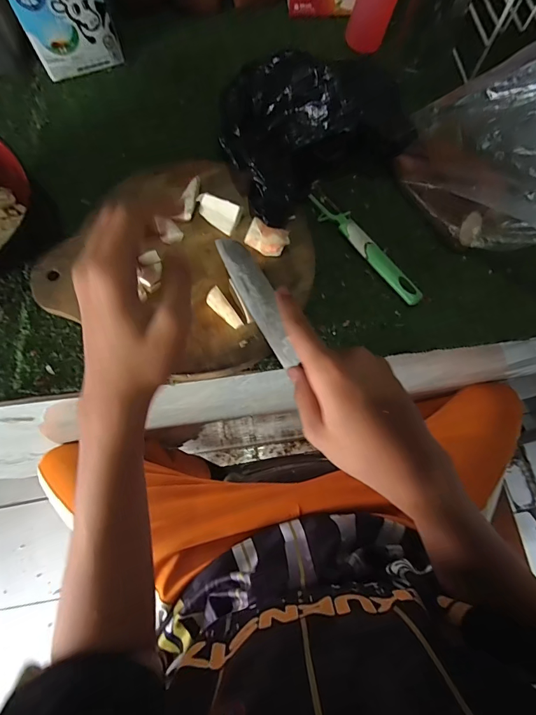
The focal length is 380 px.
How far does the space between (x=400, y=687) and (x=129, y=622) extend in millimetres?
179

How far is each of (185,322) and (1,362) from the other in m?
0.236

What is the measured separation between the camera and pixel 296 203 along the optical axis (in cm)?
39.1

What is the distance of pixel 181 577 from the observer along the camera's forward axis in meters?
0.479

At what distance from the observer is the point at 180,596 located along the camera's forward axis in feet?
1.546

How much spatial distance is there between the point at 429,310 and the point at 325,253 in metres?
0.121

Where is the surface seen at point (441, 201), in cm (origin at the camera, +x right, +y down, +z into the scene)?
(18.0, -16.1, 39.1)

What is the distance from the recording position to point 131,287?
229 millimetres

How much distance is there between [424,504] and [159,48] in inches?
23.50

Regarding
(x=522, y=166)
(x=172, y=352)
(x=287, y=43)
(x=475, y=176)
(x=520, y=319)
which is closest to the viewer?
(x=172, y=352)

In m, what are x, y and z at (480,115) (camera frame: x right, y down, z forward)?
(0.184, -0.209, 0.327)

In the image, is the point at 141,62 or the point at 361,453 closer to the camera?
the point at 361,453

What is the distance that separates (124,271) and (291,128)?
24.5 cm

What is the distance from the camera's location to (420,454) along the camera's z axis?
0.782 feet

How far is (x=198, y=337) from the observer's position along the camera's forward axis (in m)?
0.346

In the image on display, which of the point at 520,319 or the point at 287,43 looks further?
the point at 287,43

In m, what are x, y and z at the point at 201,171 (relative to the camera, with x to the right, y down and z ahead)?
(-0.072, -0.201, 0.410)

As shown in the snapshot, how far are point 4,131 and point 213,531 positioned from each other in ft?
1.868

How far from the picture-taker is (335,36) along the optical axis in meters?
0.512

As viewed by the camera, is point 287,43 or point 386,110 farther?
point 287,43

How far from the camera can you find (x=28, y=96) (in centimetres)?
47.4

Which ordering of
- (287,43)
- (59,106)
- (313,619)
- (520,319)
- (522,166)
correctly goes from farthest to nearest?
1. (287,43)
2. (59,106)
3. (520,319)
4. (522,166)
5. (313,619)

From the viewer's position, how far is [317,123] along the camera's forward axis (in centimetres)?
36.1
